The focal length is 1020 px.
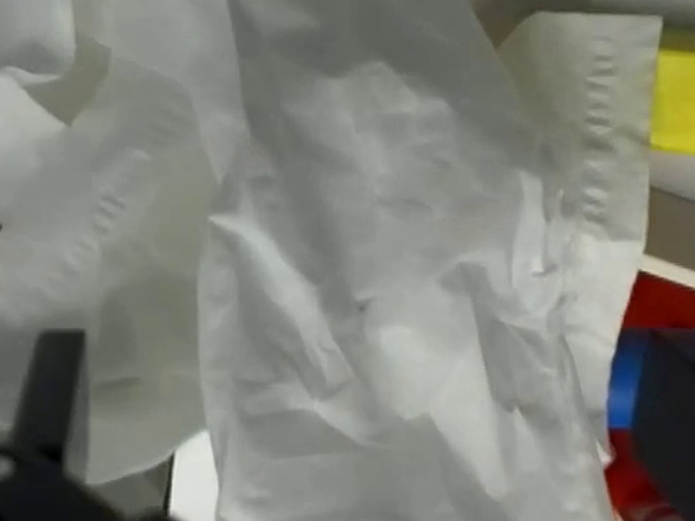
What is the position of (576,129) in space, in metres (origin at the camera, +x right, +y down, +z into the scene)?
(0.060, -0.035, 0.289)

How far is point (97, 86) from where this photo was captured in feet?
0.864

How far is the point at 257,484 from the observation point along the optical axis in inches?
8.32

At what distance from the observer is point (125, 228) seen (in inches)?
9.61

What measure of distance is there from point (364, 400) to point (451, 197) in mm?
54

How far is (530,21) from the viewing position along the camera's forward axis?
0.984 ft

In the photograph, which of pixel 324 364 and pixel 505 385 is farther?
pixel 505 385

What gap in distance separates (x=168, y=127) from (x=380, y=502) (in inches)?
4.00

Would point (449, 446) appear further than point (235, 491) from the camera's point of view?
Yes

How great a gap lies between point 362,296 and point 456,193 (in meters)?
0.037

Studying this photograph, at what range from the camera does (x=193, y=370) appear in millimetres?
238

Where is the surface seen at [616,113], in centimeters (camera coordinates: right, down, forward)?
(7.0, -3.9, 28.9)

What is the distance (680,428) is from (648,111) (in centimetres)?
14.9

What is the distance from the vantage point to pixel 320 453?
0.719ft

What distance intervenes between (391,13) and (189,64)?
53 mm

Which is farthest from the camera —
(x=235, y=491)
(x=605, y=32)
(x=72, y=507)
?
(x=605, y=32)

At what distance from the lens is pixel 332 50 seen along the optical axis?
0.793 feet

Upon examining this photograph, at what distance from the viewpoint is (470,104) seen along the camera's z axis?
25.6 centimetres

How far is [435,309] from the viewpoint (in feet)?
0.800

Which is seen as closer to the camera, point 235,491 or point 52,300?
point 235,491

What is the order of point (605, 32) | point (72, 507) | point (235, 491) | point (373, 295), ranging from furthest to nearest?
point (605, 32) → point (373, 295) → point (235, 491) → point (72, 507)

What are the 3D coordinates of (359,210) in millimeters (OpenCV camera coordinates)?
(2, -11, 238)

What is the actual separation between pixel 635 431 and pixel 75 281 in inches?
5.23
